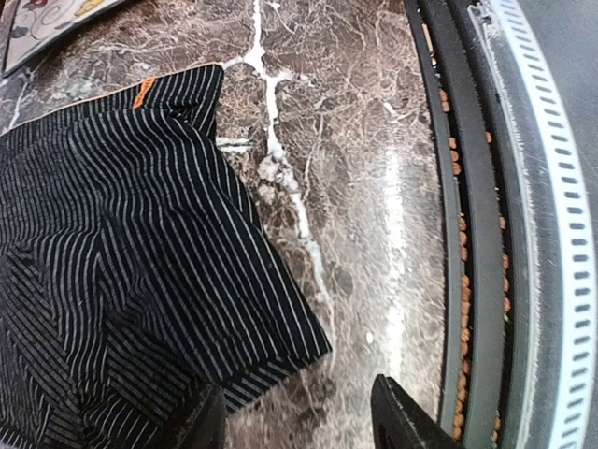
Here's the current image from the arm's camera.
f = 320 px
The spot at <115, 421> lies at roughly 13.8 cm from the camera.
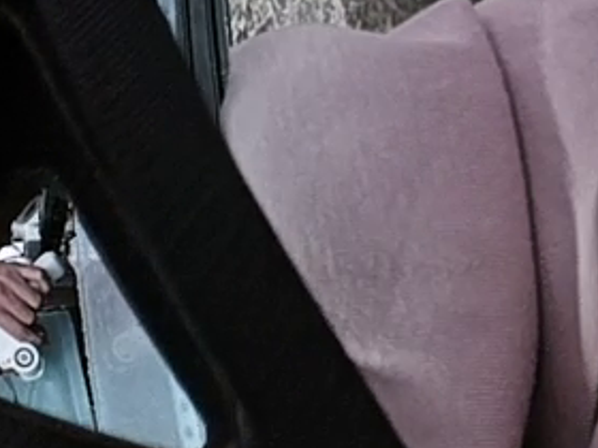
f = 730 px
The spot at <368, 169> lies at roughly 8.0 cm from the camera.
